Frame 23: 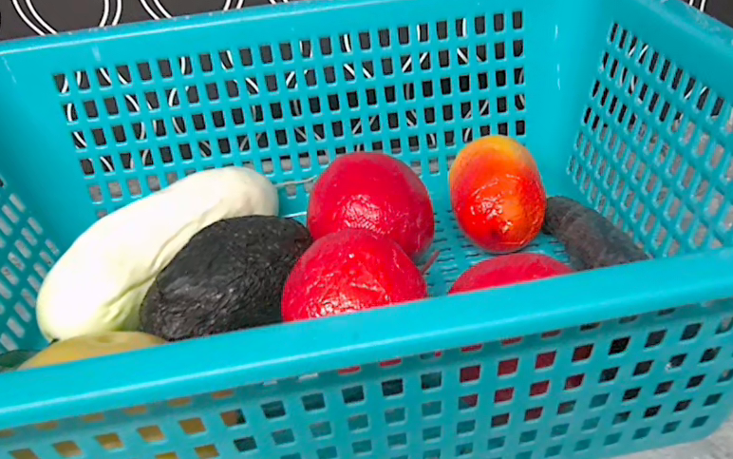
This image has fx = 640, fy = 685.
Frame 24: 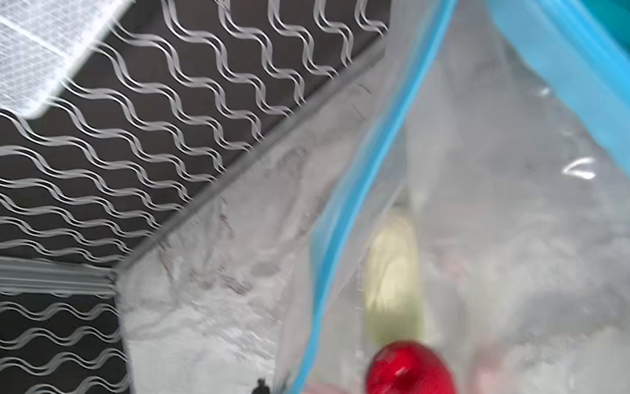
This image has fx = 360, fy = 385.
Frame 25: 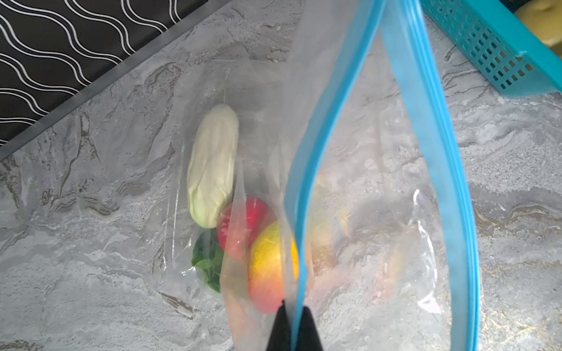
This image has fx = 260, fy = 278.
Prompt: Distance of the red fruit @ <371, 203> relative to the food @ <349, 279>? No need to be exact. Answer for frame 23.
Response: around 59mm

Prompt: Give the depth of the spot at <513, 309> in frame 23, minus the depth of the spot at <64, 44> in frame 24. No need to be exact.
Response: -62mm

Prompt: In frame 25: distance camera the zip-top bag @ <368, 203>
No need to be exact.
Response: around 287mm

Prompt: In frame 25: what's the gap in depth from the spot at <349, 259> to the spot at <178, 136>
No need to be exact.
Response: around 64mm

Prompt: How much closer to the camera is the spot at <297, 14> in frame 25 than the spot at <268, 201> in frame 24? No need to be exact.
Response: 162mm

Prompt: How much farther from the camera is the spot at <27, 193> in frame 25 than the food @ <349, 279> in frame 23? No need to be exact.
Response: 159mm

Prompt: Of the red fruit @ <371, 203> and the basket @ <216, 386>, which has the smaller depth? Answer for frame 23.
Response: the basket

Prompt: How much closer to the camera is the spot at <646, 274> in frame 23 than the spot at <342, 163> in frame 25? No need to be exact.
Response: 157mm

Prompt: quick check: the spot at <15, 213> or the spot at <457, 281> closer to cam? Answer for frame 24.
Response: the spot at <457, 281>

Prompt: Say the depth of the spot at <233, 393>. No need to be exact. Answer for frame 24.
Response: around 447mm

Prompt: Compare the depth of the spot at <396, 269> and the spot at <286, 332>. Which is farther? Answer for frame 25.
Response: the spot at <396, 269>

